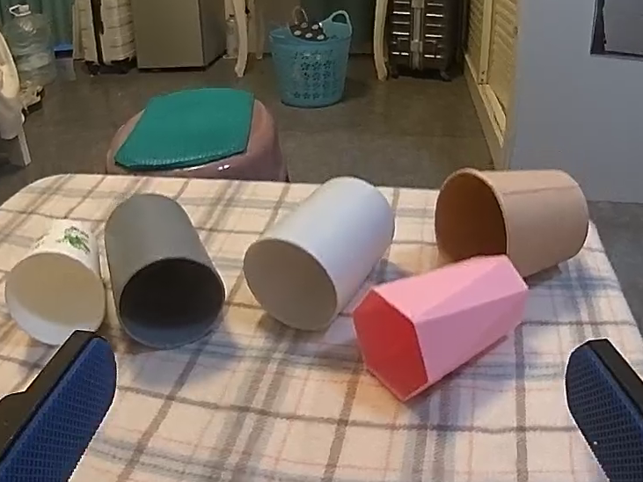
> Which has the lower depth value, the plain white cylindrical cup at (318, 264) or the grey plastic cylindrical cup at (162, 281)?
plain white cylindrical cup
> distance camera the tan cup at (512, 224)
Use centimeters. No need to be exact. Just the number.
33
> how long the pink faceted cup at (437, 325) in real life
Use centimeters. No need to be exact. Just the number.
11
